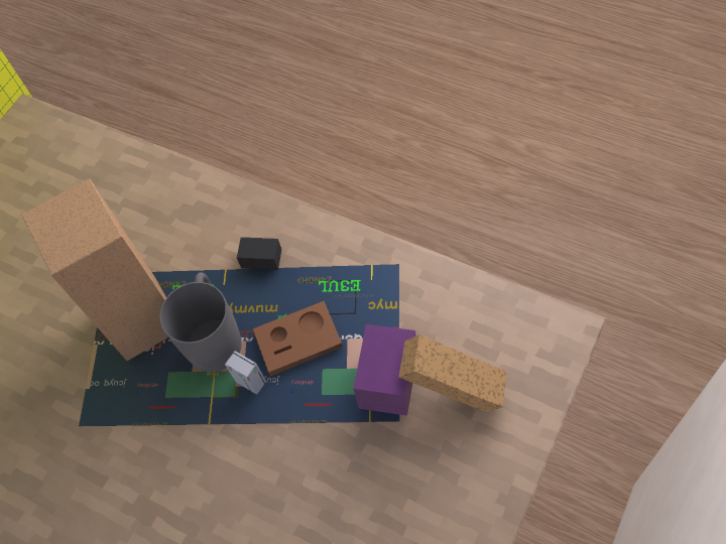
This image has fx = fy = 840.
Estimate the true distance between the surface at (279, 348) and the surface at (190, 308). 12 centimeters.
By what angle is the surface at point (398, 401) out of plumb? 0°.
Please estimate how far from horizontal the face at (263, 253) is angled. 2°.
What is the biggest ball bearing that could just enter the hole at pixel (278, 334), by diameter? 2 centimeters.
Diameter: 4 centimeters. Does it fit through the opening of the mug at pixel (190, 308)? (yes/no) Yes.
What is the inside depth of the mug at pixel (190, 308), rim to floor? 10 centimeters.
